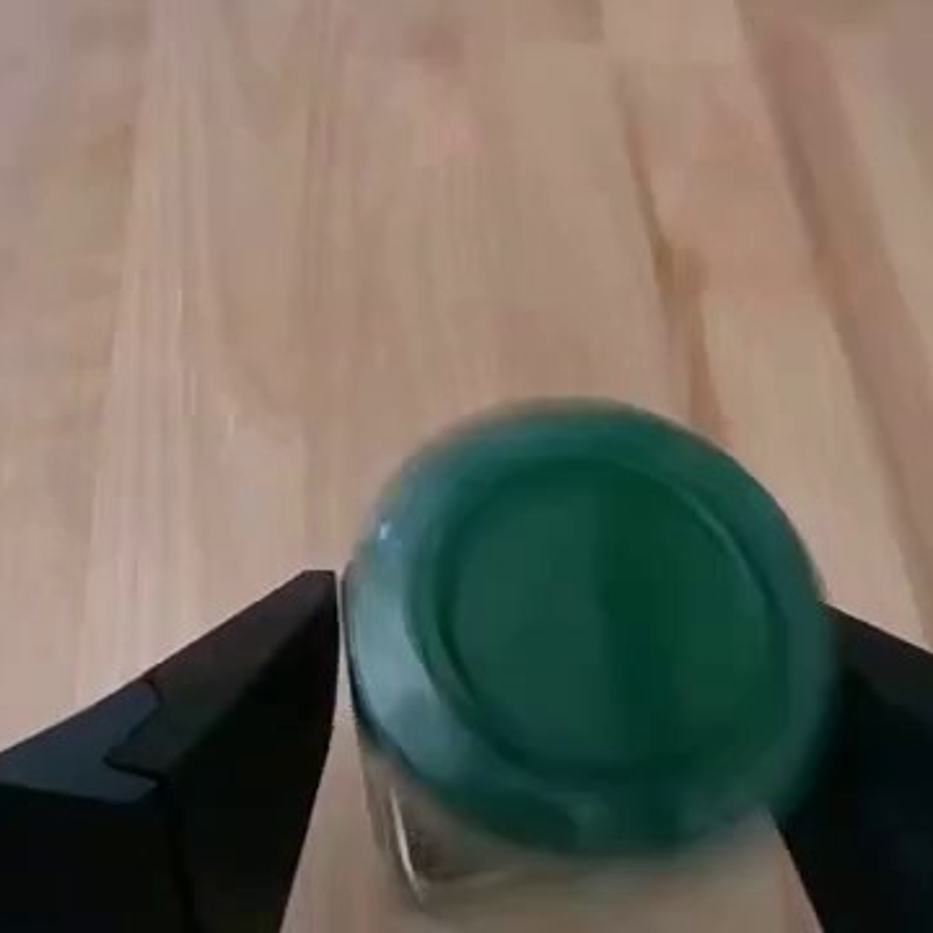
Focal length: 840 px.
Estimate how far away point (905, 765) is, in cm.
7.0
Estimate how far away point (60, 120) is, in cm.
22.8
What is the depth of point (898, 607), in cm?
19.3
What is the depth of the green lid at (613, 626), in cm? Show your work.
Real size ≈ 4.3 cm
Edges: (352, 691), (815, 577)
Apparent size = √((815 − 352)² + (691 − 577)²) = 477 px
Depth = focal length × real size ÷ apparent size = 840 × 4.3 ÷ 477 = 7.6 cm
